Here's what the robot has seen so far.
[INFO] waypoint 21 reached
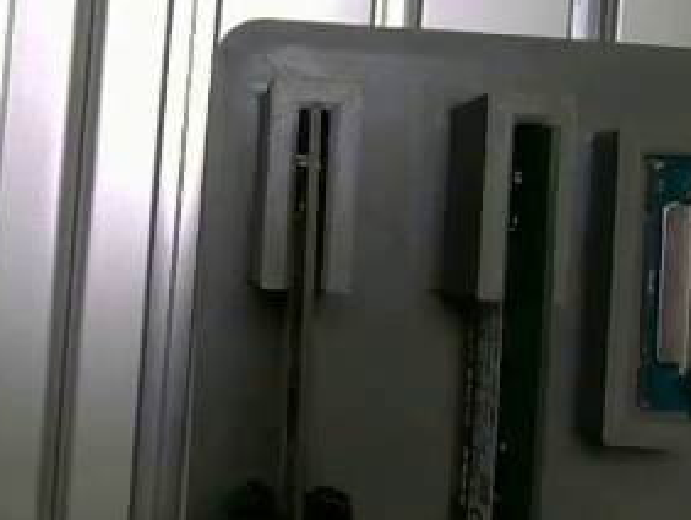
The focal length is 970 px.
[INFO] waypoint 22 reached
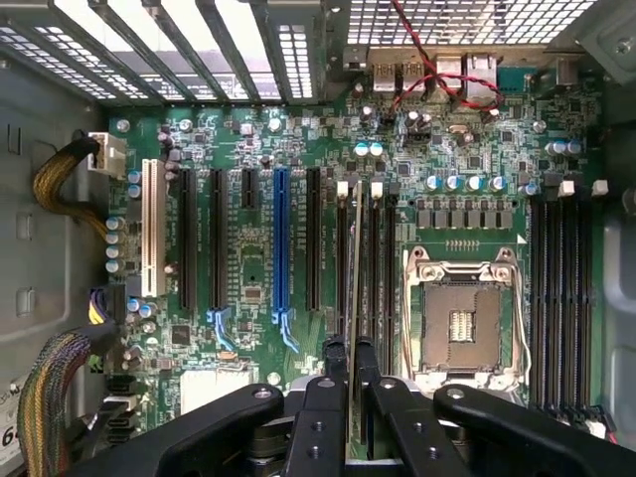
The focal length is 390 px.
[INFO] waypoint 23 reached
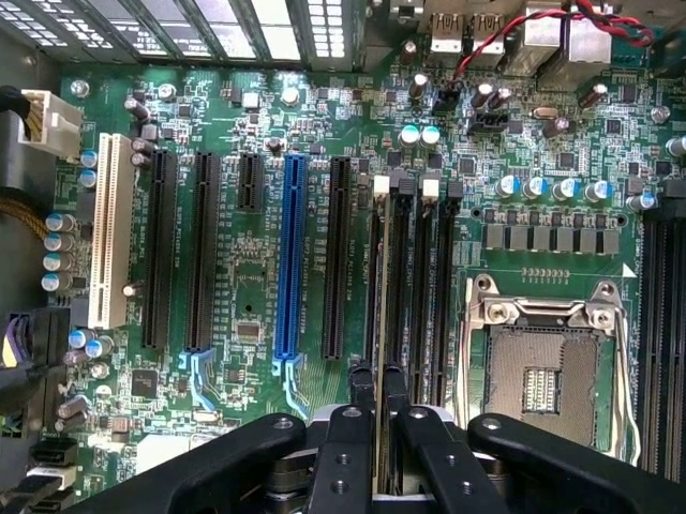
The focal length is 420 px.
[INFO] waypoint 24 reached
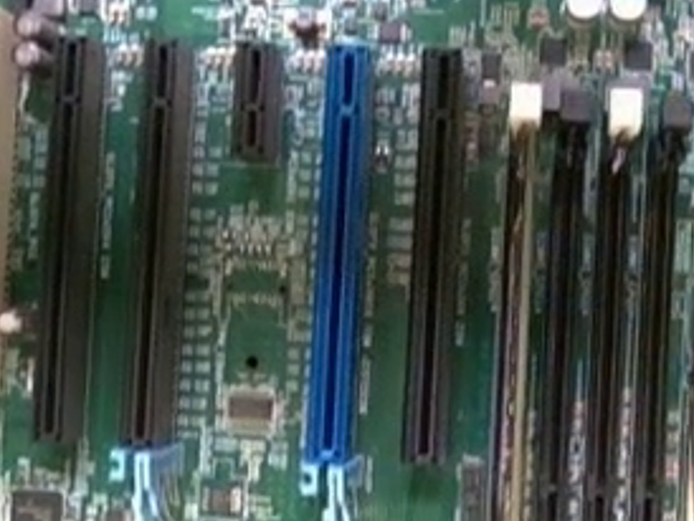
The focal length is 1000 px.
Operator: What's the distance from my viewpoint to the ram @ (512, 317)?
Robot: 8.5 in
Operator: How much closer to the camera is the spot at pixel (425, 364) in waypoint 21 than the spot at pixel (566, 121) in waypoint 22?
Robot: 2.5 in
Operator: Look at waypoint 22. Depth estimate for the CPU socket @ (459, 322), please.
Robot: 9.8 in
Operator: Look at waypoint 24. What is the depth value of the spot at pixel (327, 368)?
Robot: 8.5 in
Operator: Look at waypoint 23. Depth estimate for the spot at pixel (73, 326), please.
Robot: 7.6 in
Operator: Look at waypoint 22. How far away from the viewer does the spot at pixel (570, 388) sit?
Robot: 9.7 in
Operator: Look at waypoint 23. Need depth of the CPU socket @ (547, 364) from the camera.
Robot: 7.4 in
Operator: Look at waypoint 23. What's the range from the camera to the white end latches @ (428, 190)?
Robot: 6.9 in
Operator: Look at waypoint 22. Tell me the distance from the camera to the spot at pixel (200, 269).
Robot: 10.0 in
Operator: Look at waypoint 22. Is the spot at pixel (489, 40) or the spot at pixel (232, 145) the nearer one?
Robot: the spot at pixel (489, 40)
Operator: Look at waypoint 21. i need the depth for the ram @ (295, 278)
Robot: 6.4 in
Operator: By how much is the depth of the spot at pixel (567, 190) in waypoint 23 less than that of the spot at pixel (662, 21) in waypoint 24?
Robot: 1.4 in
